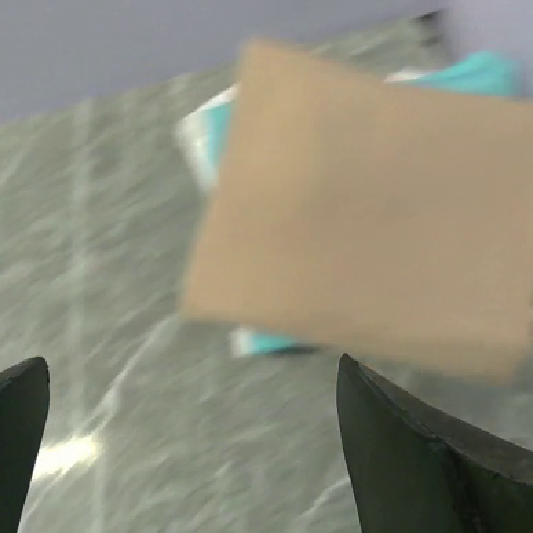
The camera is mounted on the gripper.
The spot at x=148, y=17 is 2.9 inches above the tabletop.
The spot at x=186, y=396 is 0.0 inches above the tabletop.
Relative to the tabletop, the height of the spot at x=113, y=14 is 3.4 inches.
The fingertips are 11.2 inches off the tabletop.
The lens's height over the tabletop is 17.1 inches.
